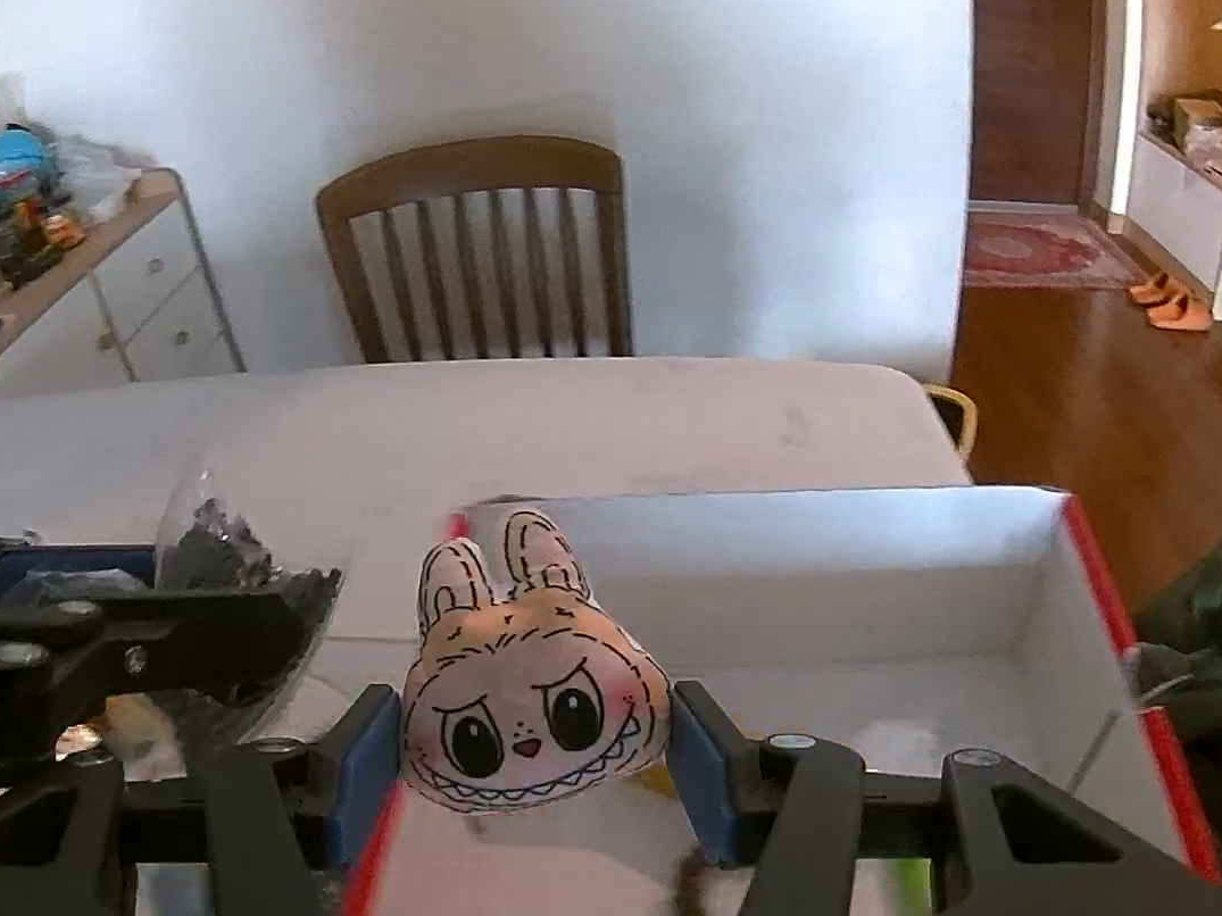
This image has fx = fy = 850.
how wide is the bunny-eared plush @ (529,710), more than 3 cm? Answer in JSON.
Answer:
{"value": true}
